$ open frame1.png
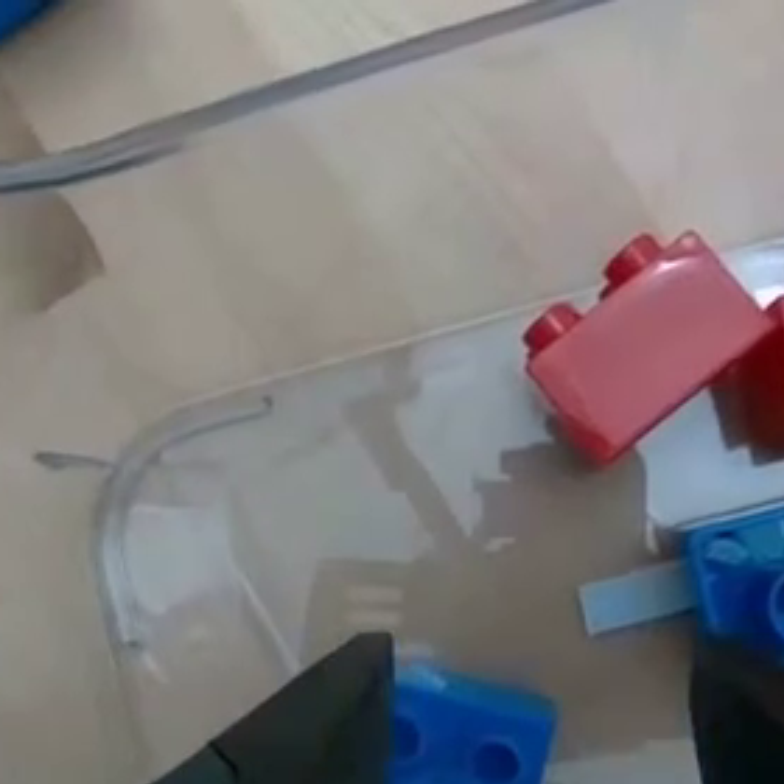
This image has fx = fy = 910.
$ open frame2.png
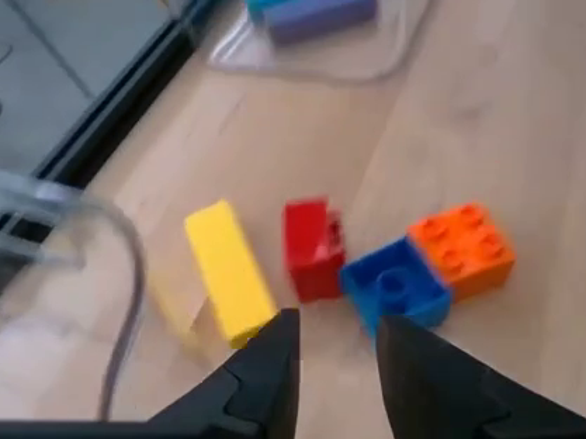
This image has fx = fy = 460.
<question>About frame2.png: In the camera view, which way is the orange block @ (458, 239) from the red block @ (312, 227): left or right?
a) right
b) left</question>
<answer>a</answer>
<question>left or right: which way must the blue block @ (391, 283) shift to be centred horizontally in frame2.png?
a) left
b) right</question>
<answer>a</answer>
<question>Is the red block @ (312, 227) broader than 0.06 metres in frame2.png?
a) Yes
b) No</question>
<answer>b</answer>
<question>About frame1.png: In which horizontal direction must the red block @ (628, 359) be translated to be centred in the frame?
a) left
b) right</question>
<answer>a</answer>
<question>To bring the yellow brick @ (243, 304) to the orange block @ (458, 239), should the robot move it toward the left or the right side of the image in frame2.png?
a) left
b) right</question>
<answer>b</answer>
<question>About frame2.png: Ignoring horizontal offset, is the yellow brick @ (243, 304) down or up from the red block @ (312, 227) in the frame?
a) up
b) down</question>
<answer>b</answer>
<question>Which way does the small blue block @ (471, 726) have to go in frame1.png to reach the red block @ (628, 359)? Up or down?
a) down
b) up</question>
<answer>b</answer>
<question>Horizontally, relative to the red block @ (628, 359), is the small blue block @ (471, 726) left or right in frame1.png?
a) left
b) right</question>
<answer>a</answer>
